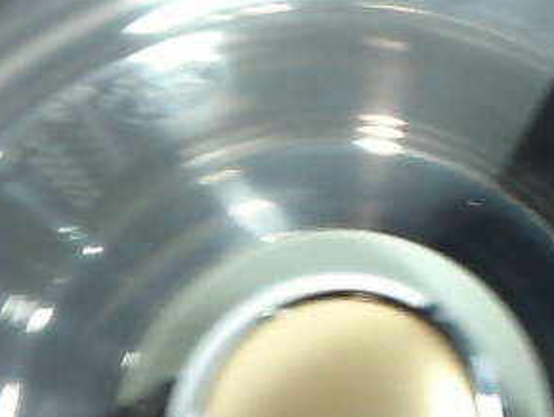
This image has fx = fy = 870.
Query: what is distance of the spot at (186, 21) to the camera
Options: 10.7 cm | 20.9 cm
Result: 20.9 cm
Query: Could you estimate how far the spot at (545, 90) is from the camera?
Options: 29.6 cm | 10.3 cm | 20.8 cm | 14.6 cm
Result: 20.8 cm
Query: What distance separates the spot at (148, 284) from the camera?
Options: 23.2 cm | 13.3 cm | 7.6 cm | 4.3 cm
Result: 23.2 cm
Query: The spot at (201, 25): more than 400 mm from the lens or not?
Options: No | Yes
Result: No
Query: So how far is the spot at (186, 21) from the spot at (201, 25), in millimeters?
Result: 4 mm.
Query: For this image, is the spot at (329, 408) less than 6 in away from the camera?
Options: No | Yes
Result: Yes
